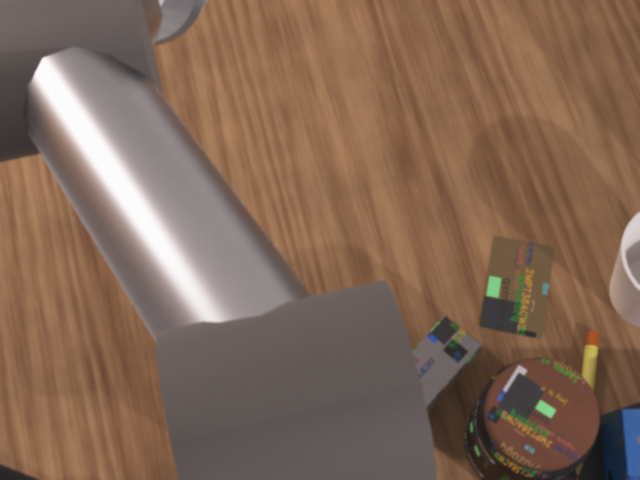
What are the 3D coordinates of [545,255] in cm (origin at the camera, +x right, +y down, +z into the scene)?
(19.8, 1.4, 92.5)

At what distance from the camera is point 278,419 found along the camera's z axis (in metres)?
0.350

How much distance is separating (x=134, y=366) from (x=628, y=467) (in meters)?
0.409

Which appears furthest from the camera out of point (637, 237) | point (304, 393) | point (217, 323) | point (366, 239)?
point (366, 239)

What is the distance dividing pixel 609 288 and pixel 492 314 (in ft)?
0.344

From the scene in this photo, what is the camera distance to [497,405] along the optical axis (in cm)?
75.6

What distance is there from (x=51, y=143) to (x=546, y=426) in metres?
0.440

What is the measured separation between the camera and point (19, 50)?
467 mm

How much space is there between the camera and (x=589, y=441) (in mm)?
745

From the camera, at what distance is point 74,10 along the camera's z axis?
472 millimetres

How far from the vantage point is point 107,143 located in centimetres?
43.5

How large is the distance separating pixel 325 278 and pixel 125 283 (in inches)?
20.01

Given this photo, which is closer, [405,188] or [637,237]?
[637,237]

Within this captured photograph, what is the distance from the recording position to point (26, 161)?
96.9 centimetres

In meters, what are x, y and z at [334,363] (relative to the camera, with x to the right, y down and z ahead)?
(0.005, 0.042, 0.356)

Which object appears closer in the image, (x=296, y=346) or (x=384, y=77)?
(x=296, y=346)

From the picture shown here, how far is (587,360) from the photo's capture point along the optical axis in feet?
2.888
